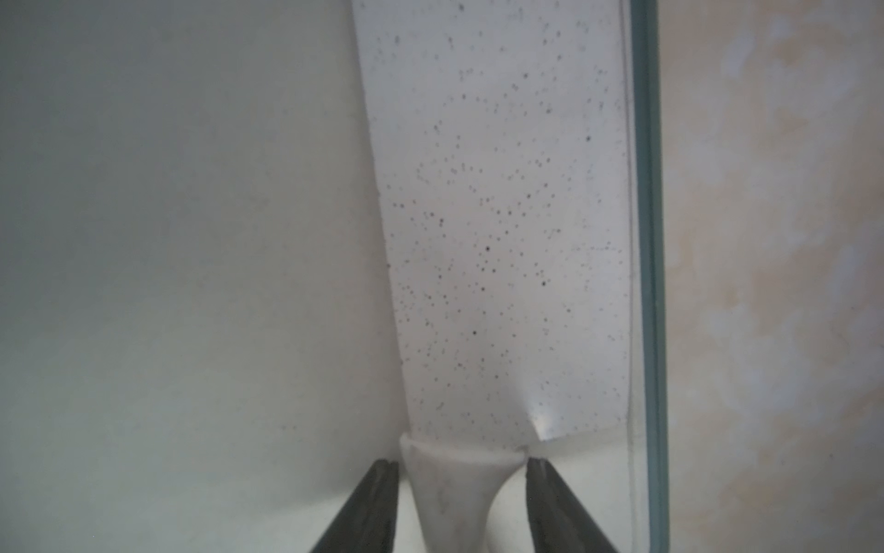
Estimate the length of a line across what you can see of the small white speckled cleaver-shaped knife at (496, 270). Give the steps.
Actual size ≈ 7.1 cm
Edges: (390, 278), (631, 260)
Size in pixels = √((631 − 390)² + (278 − 260)²) = 242 px
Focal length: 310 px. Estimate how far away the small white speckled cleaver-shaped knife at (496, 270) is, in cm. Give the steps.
Depth = focal length × actual size ÷ size in pixels = 310 × 7.1 ÷ 242 = 9.1 cm
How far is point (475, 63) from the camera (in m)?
0.078
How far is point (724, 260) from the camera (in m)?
0.102
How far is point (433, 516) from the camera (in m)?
0.089
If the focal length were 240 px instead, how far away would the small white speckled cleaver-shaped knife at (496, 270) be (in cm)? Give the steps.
Depth = focal length × actual size ÷ size in pixels = 240 × 7.1 ÷ 242 = 7.0 cm
